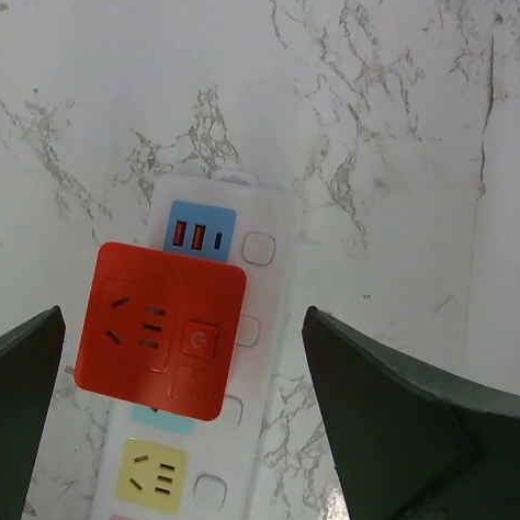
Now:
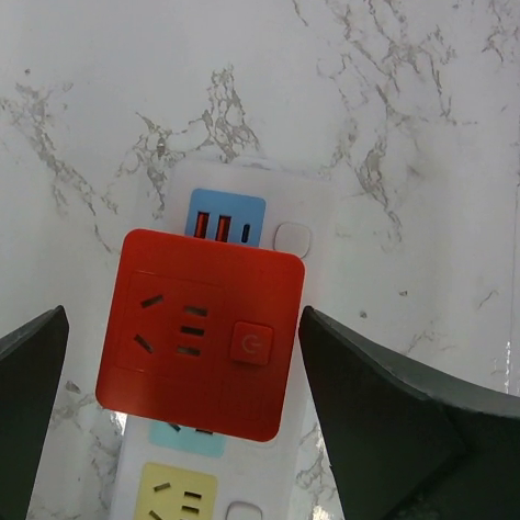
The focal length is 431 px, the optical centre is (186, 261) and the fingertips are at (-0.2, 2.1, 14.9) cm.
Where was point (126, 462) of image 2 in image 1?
[111, 437]
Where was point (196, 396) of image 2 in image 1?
[156, 382]
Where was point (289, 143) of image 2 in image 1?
[266, 157]
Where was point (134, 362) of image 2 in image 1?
[105, 353]
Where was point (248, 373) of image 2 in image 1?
[196, 364]
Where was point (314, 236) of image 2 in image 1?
[277, 245]
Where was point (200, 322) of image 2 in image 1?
[159, 320]
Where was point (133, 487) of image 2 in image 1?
[117, 458]
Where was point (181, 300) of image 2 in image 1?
[144, 302]
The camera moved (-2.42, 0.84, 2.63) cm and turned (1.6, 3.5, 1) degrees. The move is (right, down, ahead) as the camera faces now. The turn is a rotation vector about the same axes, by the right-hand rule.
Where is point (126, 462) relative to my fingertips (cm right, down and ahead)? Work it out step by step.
Match in image 1: (111, 437)
Lens distortion: small
With the camera's turn undone = (111, 437) rotated by (-1.6, -3.5, -1) degrees = (86, 455)
Parallax in x = 86 - 126 = -40 px
Pixels from centre = 86 - 186 = -100 px
Depth = (focal length * move right - pixels from centre * move ahead) / parallax = (431 * (-2.42) - (-100) * 2.63) / (-40) = (-1043.02 - (-263)) / (-40) = -780.02 / (-40) = 19.5 cm
Right of the camera ≈ -2.7 cm
Down from the camera ≈ 9.2 cm
Offset = (right, down, depth) - fingertips = (-2.7, 9.2, 19.5) - (-0.2, 2.1, 14.9) = (-2.5, 7.1, 4.6) cm
Between the fingers? no
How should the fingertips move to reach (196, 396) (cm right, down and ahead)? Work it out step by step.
Match in image 1: (156, 382)
Lens distortion: small
With the camera's turn undone = (156, 382) rotated by (-1.6, -3.5, -1) degrees = (131, 397)
Parallax in x = 131 - 196 = -65 px
Pixels from centre = 131 - 186 = -55 px
Depth = (focal length * move right - pixels from centre * move ahead) / parallax = (431 * (-2.42) - (-55) * 2.63) / (-65) = (-1043.02 - (-144.65)) / (-65) = -898.37 / (-65) = 13.8 cm
Right of the camera = (x - centre x) * depth / focal length = (196 - 186) * 13.8 / 431 = 0.3 cm
Down from the camera = (y - centre y) * depth / focal length = (396 - 261) * 13.8 / 431 = 4.3 cm
Offset = (right, down, depth) - fingertips = (0.3, 4.3, 13.8) - (-0.2, 2.1, 14.9) = (0.5, 2.2, -1.1) cm
Between the fingers? yes
